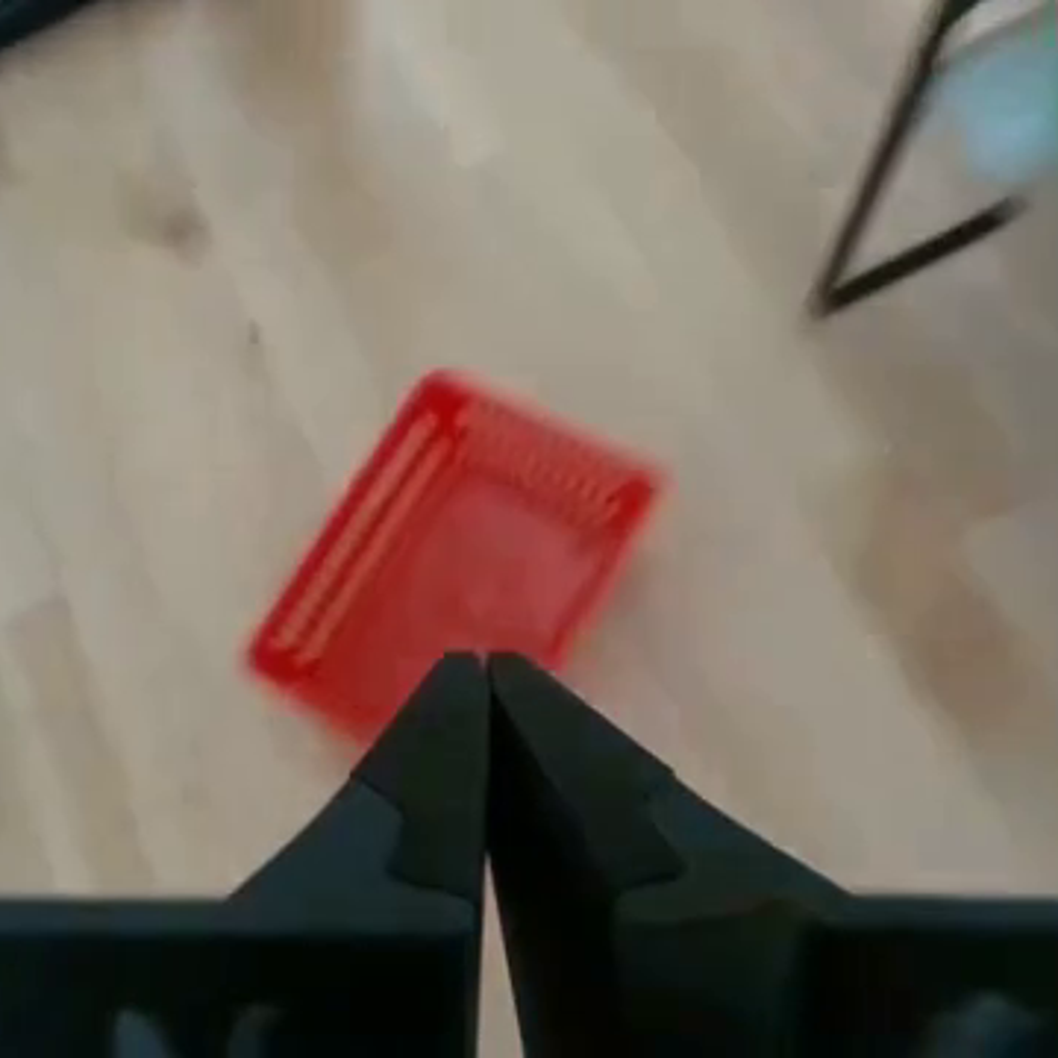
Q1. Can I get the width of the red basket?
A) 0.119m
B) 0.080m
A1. A)

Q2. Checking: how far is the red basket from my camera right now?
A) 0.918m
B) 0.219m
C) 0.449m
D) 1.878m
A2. C)

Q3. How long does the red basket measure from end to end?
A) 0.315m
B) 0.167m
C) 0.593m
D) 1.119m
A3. B)

